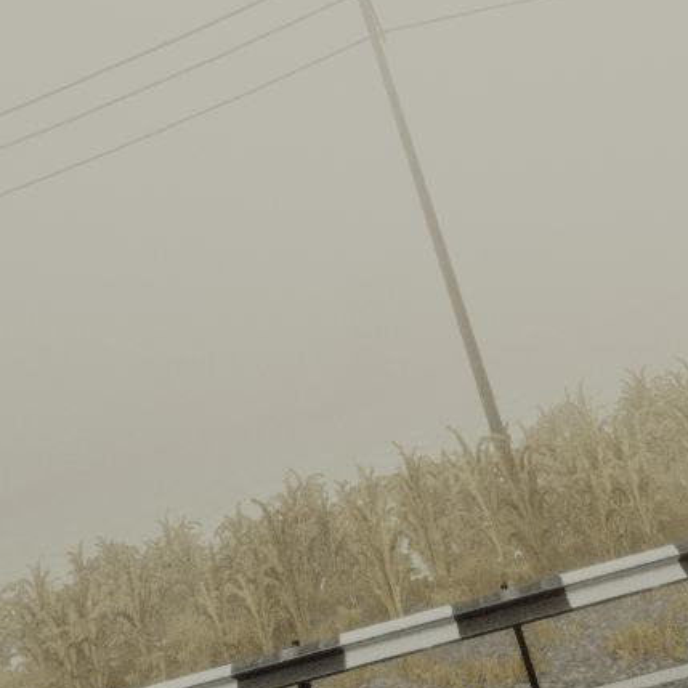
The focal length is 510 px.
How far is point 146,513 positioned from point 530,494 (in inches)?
1120

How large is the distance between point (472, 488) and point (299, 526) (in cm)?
260

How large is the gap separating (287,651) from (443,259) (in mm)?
8323

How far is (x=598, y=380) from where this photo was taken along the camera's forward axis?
25650mm

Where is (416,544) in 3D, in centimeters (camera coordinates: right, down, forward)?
(107, 287, 752)

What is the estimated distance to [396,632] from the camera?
15.1 ft

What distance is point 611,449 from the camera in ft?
21.3

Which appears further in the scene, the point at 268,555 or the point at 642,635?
the point at 268,555

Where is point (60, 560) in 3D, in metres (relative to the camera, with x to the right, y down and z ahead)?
(-12.24, 9.38, 24.15)

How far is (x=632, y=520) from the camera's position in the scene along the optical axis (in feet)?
20.2

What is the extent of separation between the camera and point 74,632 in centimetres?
739

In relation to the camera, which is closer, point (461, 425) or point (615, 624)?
point (615, 624)

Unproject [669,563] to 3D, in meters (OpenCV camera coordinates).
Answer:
(2.79, 1.87, 4.29)

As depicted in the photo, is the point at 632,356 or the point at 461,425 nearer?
the point at 461,425

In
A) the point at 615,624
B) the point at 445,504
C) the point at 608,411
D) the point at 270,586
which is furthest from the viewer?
the point at 608,411

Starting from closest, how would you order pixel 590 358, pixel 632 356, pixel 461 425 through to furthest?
pixel 461 425
pixel 632 356
pixel 590 358

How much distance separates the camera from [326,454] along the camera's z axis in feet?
103
